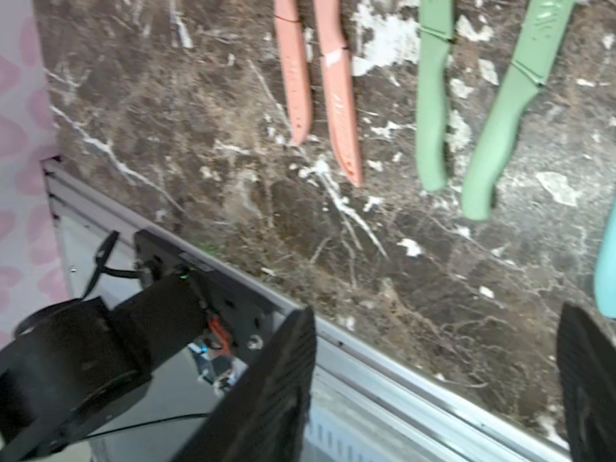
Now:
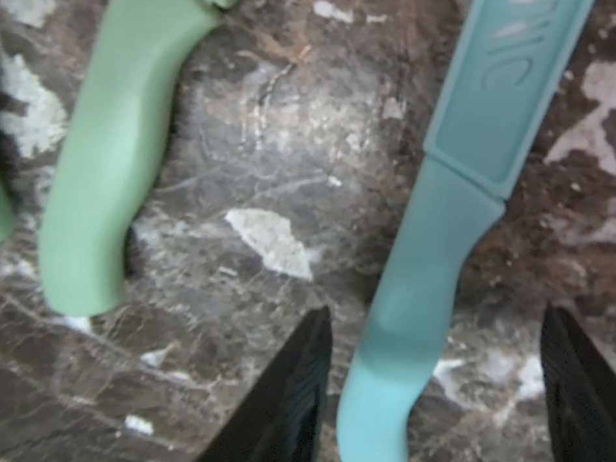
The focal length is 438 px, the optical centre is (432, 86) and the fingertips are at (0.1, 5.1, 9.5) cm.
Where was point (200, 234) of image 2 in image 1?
[524, 185]
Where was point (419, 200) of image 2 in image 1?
out of view
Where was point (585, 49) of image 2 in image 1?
out of view
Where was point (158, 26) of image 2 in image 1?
[518, 94]
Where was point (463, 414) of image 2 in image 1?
out of view
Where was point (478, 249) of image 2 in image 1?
out of view
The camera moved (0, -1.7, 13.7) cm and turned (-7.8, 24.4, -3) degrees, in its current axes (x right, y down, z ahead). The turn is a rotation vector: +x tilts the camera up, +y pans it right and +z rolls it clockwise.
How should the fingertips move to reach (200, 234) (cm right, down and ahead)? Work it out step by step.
Match in image 1: (524, 185)
Lens distortion: small
Corrected for the turn = (524, 185) rotated by (7.8, -24.4, 3) degrees = (331, 123)
Shift in x = 331 - 200 = 131 px
Pixels from centre = 331 - 432 = -101 px
Depth = (focal length * move right - pixels from centre * move ahead) / shift = (438 * 0 - (-101) * 13.7) / 131 = (0 - (-1383.7)) / 131 = 1383.7 / 131 = 10.6 cm
Right of the camera: about -5.7 cm
Down from the camera: about 3.3 cm
From the fingertips = (right, down, depth) - fingertips = (-5.7, 3.3, 10.6) - (0.1, 5.1, 9.5) = (-5.8, -1.8, 1.1) cm
Between the fingers? no
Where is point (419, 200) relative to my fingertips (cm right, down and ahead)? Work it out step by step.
Match in image 1: out of view, so can't triangulate
Depth: about 8.8 cm
Right of the camera: about -0.3 cm
Down from the camera: about 2.1 cm
From the fingertips = (right, down, depth) - fingertips = (-0.3, 2.1, 8.8) - (0.1, 5.1, 9.5) = (-0.4, -3.0, -0.7) cm
Between the fingers? no
